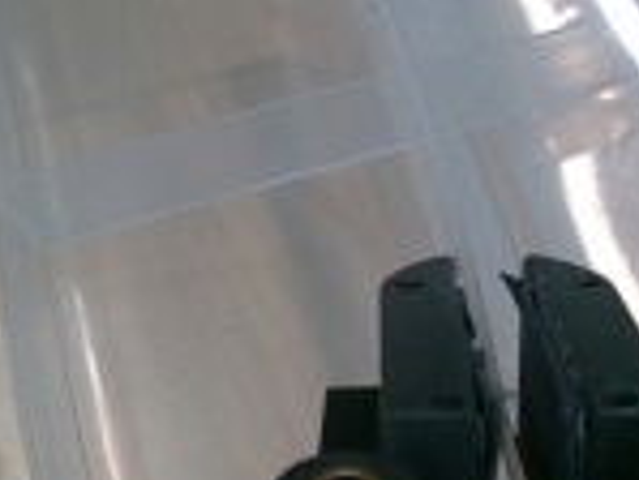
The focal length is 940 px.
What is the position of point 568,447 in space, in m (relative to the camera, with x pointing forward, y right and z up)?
(0.076, 0.021, -0.017)

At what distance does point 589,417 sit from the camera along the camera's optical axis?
7.4 cm

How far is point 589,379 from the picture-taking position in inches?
3.08

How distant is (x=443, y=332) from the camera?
3.61 inches

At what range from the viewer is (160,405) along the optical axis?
30.0cm

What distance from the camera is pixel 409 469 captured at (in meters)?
0.07

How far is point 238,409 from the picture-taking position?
0.974 feet

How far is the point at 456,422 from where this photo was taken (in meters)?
0.08

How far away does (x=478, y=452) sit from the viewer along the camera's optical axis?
0.08m

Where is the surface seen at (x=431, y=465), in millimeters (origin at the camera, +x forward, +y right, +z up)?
(77, 9, -19)

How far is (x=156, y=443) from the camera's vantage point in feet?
0.97
